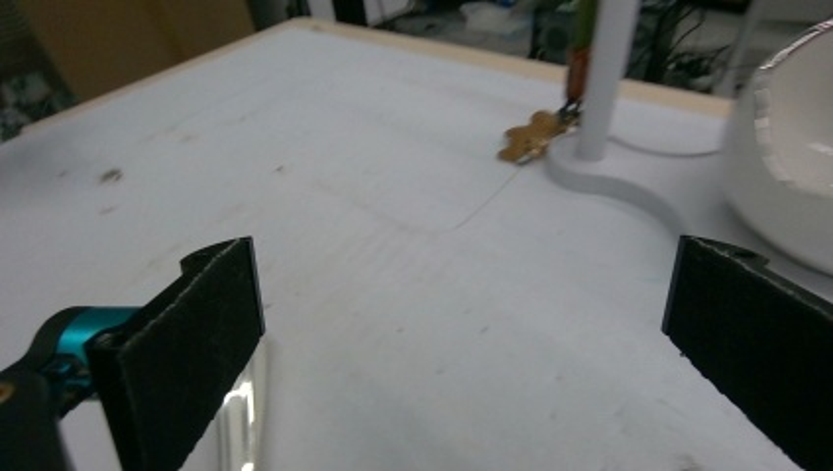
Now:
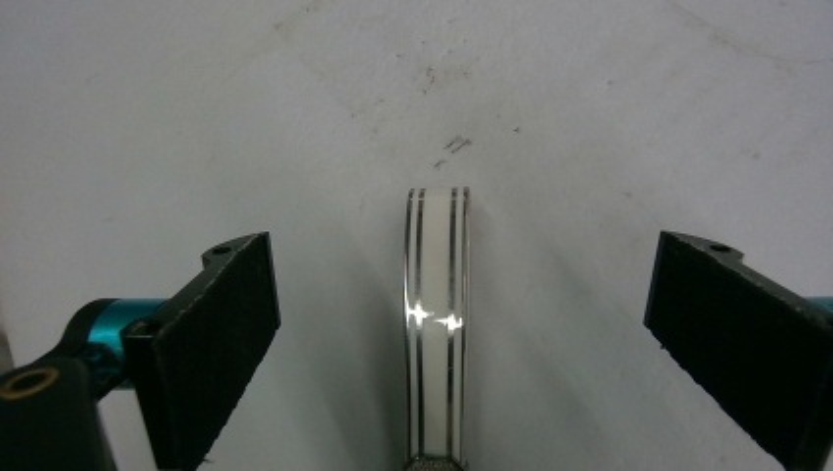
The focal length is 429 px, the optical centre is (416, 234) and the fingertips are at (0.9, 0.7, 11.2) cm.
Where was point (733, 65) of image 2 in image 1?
[409, 239]
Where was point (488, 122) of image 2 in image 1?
[280, 293]
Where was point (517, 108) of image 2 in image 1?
[297, 282]
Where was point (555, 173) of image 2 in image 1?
[317, 312]
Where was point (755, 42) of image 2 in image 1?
[419, 226]
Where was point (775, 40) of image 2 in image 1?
[428, 224]
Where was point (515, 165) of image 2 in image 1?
[295, 313]
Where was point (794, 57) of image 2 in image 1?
[438, 230]
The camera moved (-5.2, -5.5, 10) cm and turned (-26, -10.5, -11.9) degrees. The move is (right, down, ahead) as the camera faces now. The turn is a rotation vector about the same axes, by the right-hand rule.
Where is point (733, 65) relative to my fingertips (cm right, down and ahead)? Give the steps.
Match in image 1: (409, 239)
Lens distortion: small
Without the rotation = (409, 239) rotated by (26, 10.5, 11.9) degrees = (514, 38)
Shift in x = 514 - 733 = -219 px
Pixels from centre = 514 - 416 = 98 px
Depth = (focal length * move right - pixels from centre * move ahead) / shift = (429 * (-5.2) - 98 * 10) / (-219) = (-2230.8 - 980) / (-219) = -3210.8 / (-219) = 14.7 cm
Right of the camera ≈ 11.0 cm
Down from the camera ≈ -5.9 cm
From the fingertips = (right, down, depth) - fingertips = (11.0, -5.9, 14.7) - (0.9, 0.7, 11.2) = (10.1, -6.6, 3.5) cm
Is that point where the fingertips would close? no
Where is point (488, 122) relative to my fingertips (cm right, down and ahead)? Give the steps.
Match in image 1: (280, 293)
Lens distortion: small
Without the rotation = (280, 293) rotated by (26, 10.5, 11.9) degrees = (370, 73)
Shift in x = 370 - 488 = -118 px
Pixels from centre = 370 - 416 = -46 px
Depth = (focal length * move right - pixels from centre * move ahead) / shift = (429 * (-5.2) - (-46) * 10) / (-118) = (-2230.8 - (-460)) / (-118) = -1770.8 / (-118) = 15.0 cm
Right of the camera = (x - centre x) * depth / focal length = (488 - 416) * 15.0 / 429 = 2.5 cm
Down from the camera = (y - centre y) * depth / focal length = (122 - 234) * 15.0 / 429 = -3.9 cm
From the fingertips = (right, down, depth) - fingertips = (2.5, -3.9, 15.0) - (0.9, 0.7, 11.2) = (1.6, -4.6, 3.8) cm
Is that point where the fingertips would close? no
